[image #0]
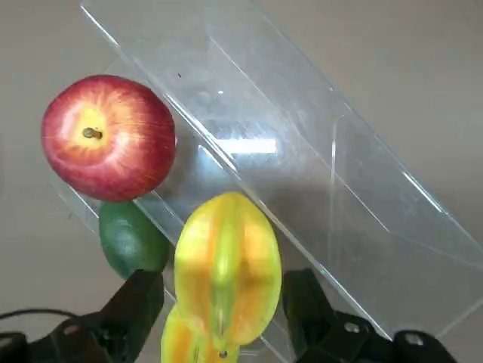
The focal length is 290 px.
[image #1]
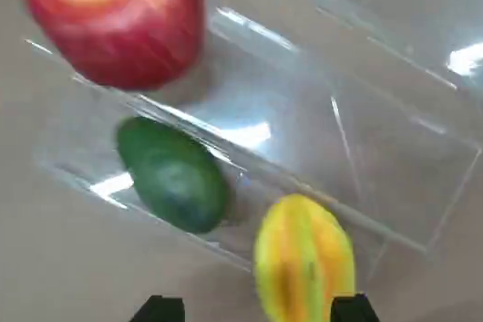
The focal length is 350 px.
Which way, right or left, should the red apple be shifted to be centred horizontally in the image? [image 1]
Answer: Right
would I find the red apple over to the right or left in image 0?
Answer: Left
